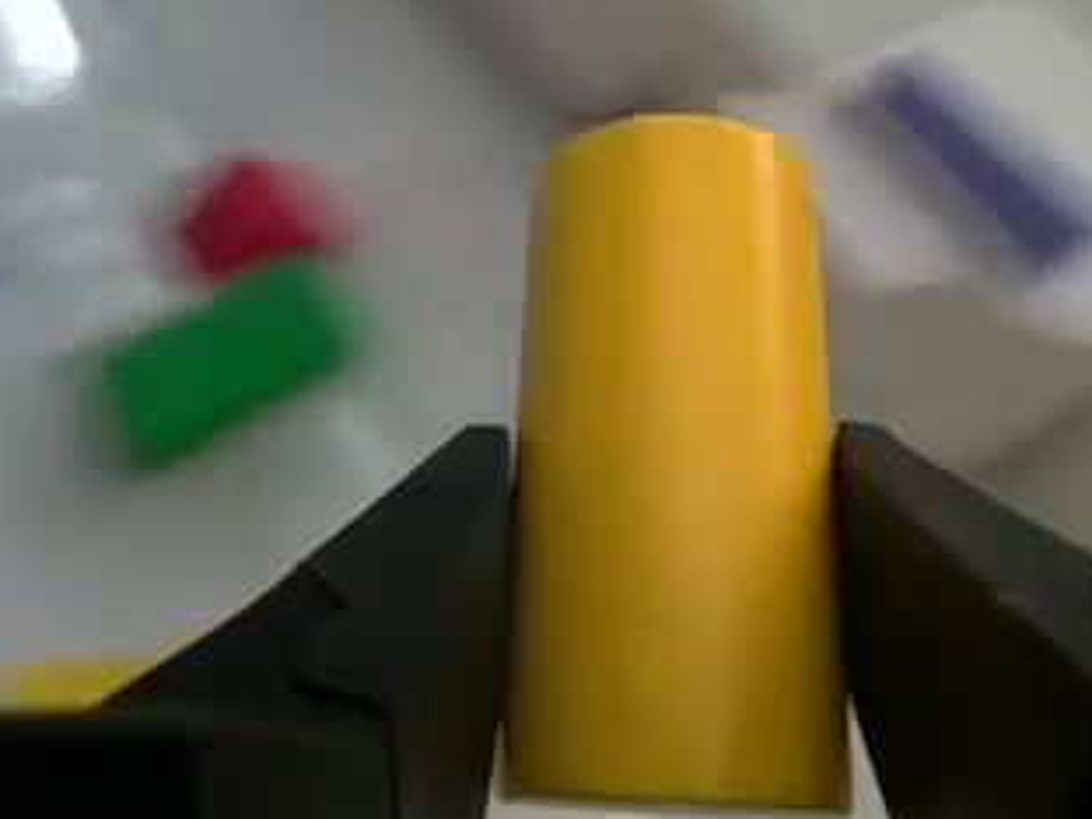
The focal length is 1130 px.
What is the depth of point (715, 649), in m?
0.086
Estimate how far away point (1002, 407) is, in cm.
24.4
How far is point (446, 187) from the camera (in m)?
0.315
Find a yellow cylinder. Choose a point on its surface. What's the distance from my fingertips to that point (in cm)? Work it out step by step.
Where the fingertips would meet: pixel (650, 481), depth ≈ 10.9 cm
Yellow cylinder: pixel (677, 677), depth ≈ 8.5 cm
Ahead = object depth - fingertip depth = 8.5 - 10.9 = -2.4 cm
Right of the fingertips ≈ 0.0 cm
Down from the fingertips ≈ 1.1 cm
Total distance = √(ahead² + right² + down²) = √((-2.4)² + 0.0² + 1.1²) = 2.6 cm
